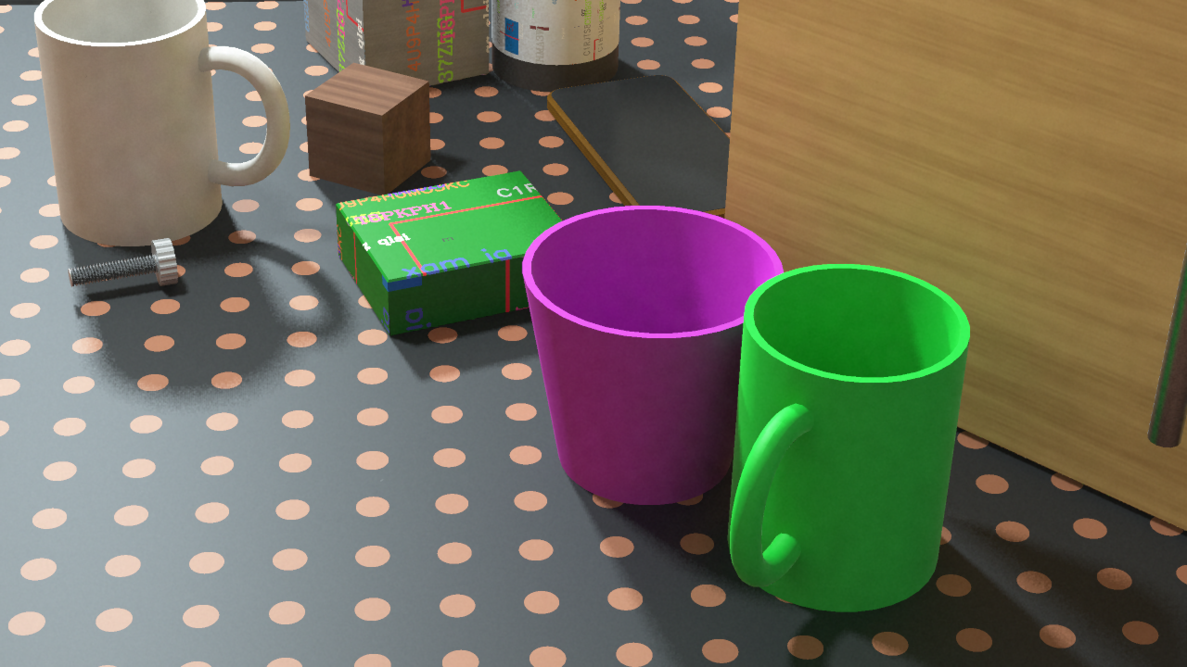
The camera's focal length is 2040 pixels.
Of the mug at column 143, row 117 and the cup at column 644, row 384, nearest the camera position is the cup.
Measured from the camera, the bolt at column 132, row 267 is eighty-four centimetres away.
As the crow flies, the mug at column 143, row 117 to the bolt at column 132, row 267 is six centimetres.
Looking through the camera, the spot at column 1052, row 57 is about sixty-eight centimetres away.
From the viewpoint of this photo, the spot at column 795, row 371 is sixty-four centimetres away.
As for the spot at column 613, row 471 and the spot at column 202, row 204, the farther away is the spot at column 202, row 204.
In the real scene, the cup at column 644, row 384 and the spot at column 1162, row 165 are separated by nineteen centimetres, point to point.
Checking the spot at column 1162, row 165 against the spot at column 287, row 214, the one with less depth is the spot at column 1162, row 165.
